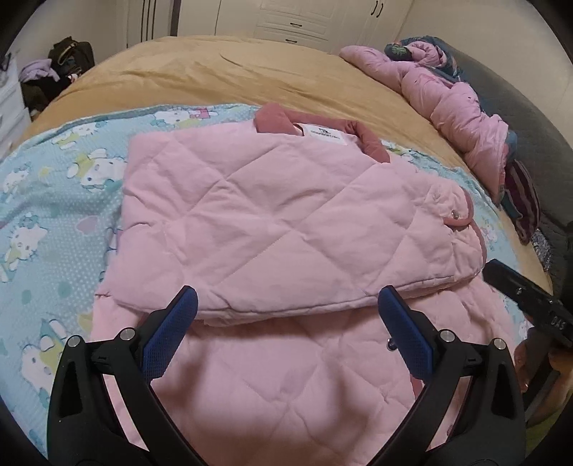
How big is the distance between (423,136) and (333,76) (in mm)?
435

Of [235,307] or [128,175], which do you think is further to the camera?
[128,175]

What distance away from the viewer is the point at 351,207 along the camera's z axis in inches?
7.25

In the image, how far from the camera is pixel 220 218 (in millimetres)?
161

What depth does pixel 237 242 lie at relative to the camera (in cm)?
15.2

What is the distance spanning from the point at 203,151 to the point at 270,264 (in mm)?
124

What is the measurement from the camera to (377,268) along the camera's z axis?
162 millimetres

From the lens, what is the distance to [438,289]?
0.722ft

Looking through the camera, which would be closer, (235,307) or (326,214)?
(235,307)

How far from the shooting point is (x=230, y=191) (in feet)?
0.574

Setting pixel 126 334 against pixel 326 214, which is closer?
pixel 126 334

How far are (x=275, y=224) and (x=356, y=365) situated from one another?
0.456 feet

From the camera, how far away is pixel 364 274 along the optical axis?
157 millimetres

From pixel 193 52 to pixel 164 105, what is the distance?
0.584 meters

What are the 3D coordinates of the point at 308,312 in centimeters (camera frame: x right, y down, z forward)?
(1.5, 5.6, 14.1)

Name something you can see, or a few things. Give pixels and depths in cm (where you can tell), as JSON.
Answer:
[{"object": "tan blanket", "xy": [233, 75], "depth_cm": 48.2}, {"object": "pink quilted jacket", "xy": [271, 214], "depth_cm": 17.0}, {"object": "crumpled pink duvet", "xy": [455, 107], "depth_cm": 60.5}, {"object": "blue cartoon-print sheet", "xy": [53, 200]}]

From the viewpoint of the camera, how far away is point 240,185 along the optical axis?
0.585 feet

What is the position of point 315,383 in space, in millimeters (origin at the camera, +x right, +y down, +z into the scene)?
(23, 121, 140)
